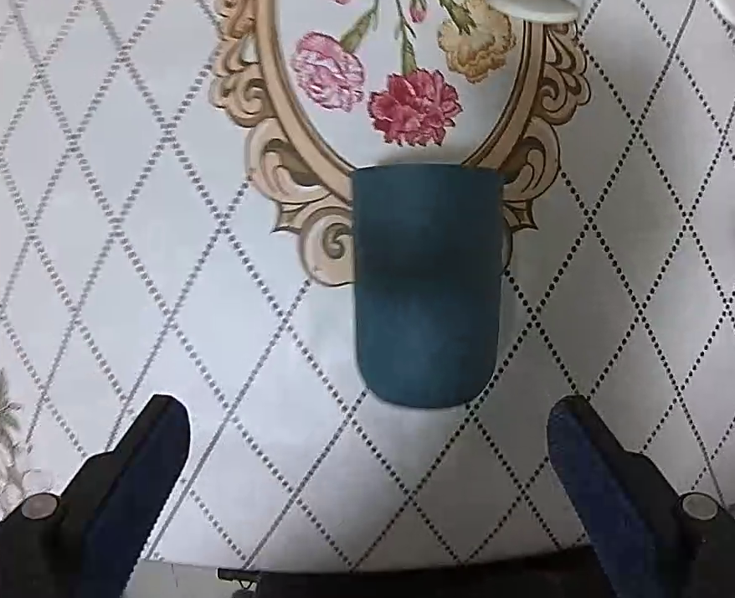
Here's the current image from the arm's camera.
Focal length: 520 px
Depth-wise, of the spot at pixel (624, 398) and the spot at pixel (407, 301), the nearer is the spot at pixel (407, 301).
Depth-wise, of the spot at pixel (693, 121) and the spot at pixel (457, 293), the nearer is the spot at pixel (457, 293).
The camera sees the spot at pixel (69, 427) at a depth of 32.0 cm.
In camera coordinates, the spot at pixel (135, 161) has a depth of 29.6 cm.
